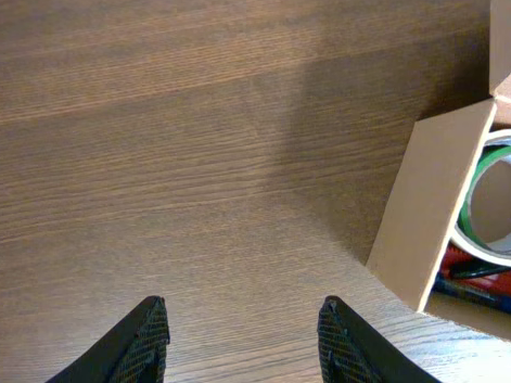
What's the lateral misalignment of the blue pen relative to the jaws?
=> 0.216 m right
Along the line the hand is pointing, how far ahead of the fingertips does the blue pen lie?
=> about 0.152 m
